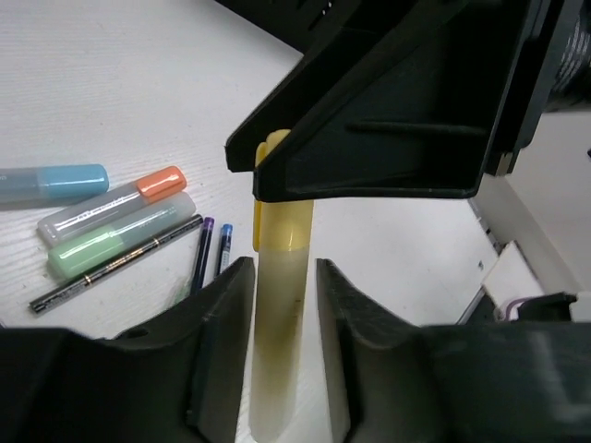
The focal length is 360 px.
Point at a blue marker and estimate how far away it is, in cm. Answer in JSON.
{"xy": [55, 182], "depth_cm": 25.4}
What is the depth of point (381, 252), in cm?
47.0
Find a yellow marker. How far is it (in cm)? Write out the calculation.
Pixel: (282, 277)
Edges: (255, 320), (301, 322)
Size in pixels = √((301 - 255)² + (322 - 320)²) = 46 px
True size ≈ 1.8 cm
Depth = focal length × true size / size in pixels = 360 × 1.8 / 46 = 14.1 cm
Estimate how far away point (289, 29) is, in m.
0.484
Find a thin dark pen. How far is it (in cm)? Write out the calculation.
Pixel: (115, 263)
Edges: (31, 310), (203, 218)
Size in pixels = √((203 - 31)² + (310 - 218)²) = 195 px
True size ≈ 14.1 cm
Depth = focal length × true size / size in pixels = 360 × 14.1 / 195 = 26.0 cm
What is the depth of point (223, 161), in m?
0.370
